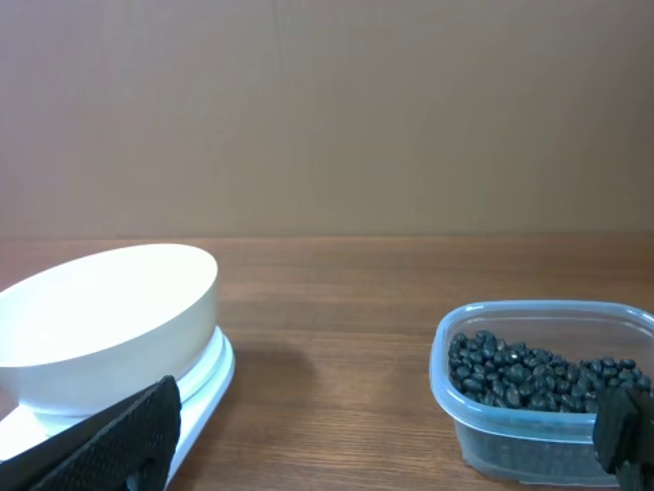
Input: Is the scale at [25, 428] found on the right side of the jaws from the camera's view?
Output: no
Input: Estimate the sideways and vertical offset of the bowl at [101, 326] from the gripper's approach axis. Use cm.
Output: 24.8 centimetres left, 14.4 centimetres down
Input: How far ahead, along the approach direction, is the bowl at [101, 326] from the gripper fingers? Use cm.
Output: 23.2 centimetres
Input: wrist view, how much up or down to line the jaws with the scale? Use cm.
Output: 18.1 centimetres down
